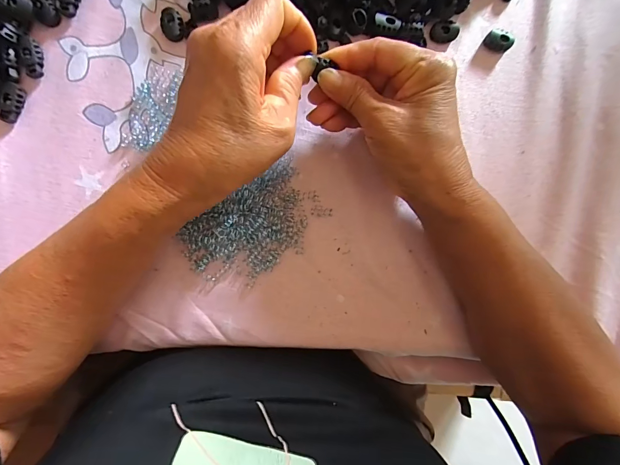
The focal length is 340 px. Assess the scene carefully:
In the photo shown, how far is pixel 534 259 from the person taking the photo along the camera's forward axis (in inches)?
9.19

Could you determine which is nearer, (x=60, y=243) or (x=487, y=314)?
(x=60, y=243)

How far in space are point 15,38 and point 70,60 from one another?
3.5cm

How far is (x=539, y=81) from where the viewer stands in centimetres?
29.4

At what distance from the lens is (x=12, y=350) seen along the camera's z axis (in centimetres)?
19.9

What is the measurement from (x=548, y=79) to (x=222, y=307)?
1.112ft

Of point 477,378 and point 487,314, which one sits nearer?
point 487,314

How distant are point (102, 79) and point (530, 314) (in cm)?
36.1

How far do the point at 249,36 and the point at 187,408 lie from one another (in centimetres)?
22.6

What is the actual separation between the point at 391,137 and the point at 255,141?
87 millimetres

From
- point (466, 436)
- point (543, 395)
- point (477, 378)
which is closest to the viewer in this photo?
point (543, 395)

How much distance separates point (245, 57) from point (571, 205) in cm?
29.3

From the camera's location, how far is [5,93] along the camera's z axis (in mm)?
251

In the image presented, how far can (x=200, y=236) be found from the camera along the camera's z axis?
0.267m

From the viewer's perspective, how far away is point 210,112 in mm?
179

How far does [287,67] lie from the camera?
21.5 centimetres

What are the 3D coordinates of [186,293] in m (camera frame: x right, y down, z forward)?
(-0.099, 0.049, 0.273)

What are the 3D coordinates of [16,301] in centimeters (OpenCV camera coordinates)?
(-17.1, 4.0, 19.7)

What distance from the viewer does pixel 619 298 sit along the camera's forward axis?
29.7 centimetres

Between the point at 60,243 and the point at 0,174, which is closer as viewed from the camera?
the point at 60,243

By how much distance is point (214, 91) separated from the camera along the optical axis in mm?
176

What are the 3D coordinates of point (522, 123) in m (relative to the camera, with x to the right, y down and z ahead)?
(0.183, -0.094, 0.292)

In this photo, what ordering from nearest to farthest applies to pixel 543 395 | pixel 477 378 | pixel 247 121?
pixel 247 121, pixel 543 395, pixel 477 378
